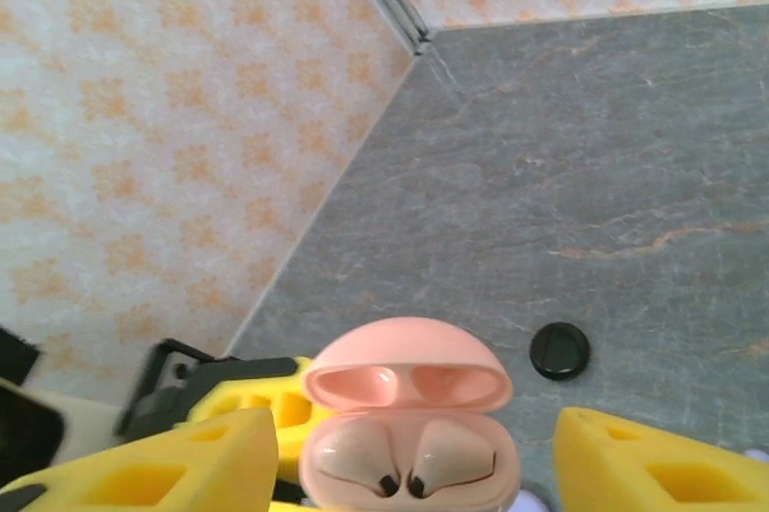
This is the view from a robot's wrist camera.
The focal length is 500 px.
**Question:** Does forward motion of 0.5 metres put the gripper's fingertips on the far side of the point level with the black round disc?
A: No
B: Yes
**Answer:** B

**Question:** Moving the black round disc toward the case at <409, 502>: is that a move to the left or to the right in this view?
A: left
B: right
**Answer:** A

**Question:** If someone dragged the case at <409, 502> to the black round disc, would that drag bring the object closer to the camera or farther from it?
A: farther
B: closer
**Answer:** A

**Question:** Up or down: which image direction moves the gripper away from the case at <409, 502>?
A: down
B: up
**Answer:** B

